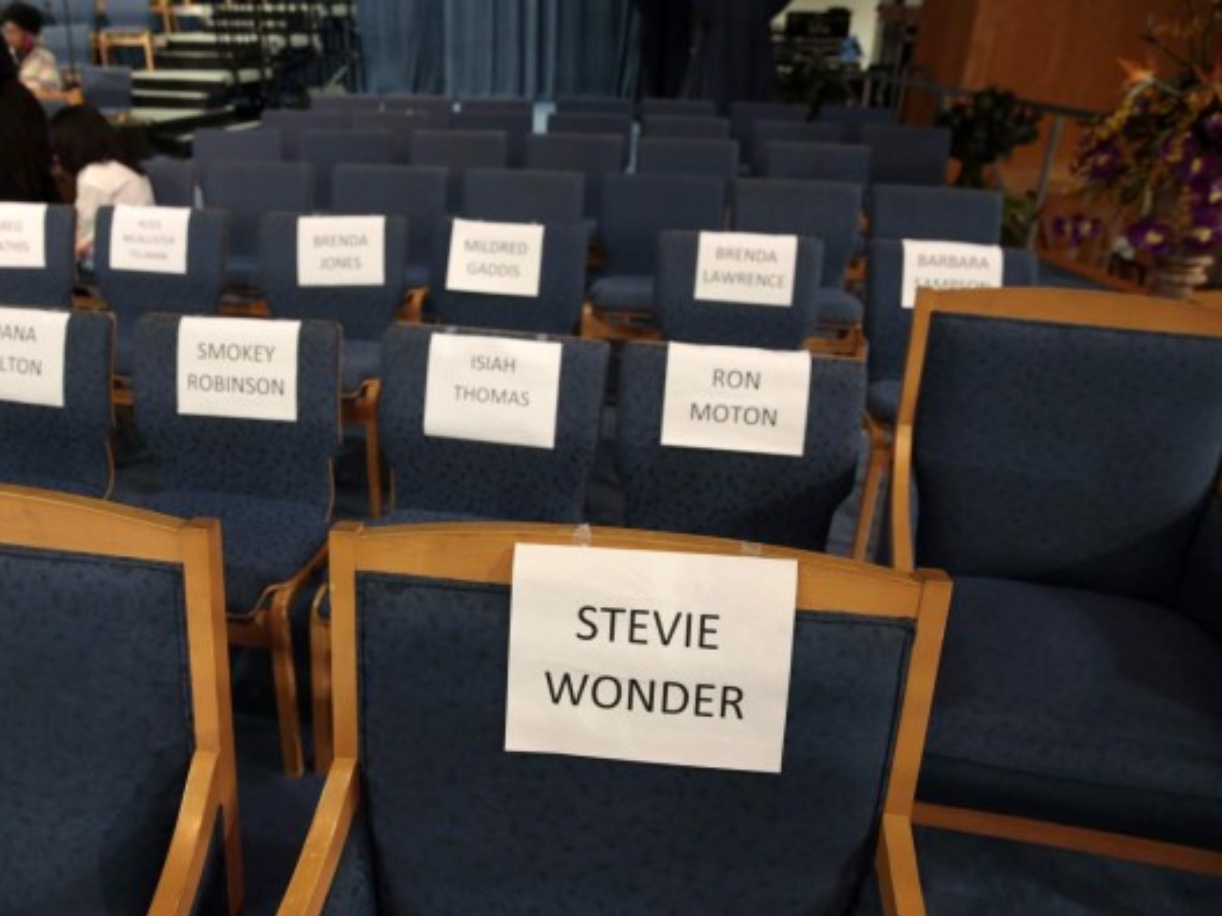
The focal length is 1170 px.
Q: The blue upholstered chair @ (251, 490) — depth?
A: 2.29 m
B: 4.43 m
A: A: 2.29 m
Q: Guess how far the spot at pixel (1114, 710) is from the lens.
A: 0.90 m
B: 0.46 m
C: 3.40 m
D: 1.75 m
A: D: 1.75 m
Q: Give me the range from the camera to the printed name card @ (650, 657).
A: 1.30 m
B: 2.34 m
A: A: 1.30 m
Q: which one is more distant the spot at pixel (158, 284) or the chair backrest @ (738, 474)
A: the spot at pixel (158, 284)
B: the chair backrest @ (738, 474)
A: A: the spot at pixel (158, 284)
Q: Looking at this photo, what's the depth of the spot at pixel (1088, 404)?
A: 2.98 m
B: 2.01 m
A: B: 2.01 m
